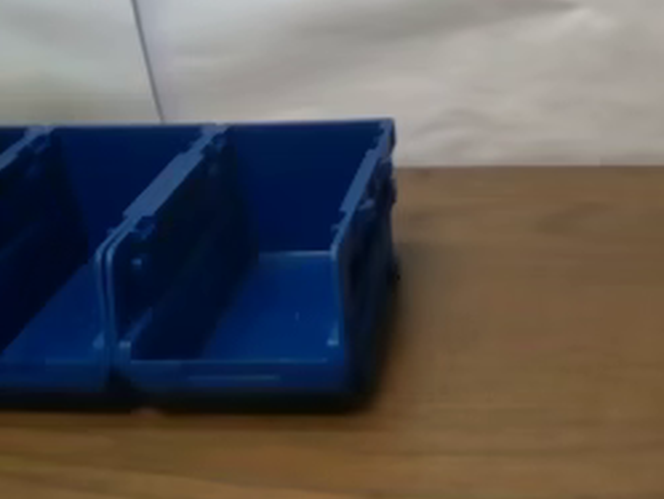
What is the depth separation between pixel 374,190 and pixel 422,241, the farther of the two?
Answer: about 0.096 meters
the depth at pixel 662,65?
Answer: about 0.541 meters
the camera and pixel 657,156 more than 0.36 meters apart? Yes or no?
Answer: yes
